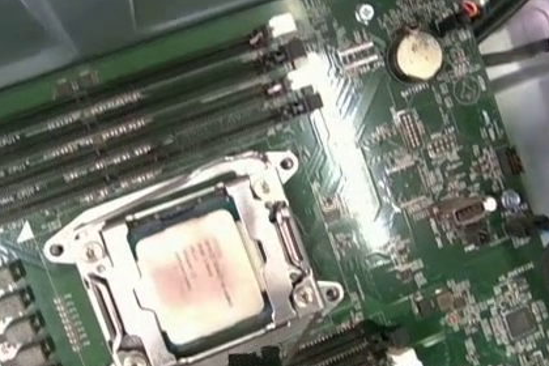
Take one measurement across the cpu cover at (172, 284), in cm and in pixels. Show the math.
True size: about 8.3 cm
Opposite edges: (95, 314), (299, 236)
Apparent size = sqrt((299 - 95)^2 + (314 - 236)^2) = 218 px
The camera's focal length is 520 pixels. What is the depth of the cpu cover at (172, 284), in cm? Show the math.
Depth = focal length * true size / apparent size = 520 * 8.3 / 218 = 19.8 cm
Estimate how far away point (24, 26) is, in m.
0.15
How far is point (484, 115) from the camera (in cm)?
22.0
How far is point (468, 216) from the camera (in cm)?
20.5
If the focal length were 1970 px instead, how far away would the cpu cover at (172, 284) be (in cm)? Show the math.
Depth = focal length * true size / apparent size = 1970 * 8.3 / 218 = 75.0 cm
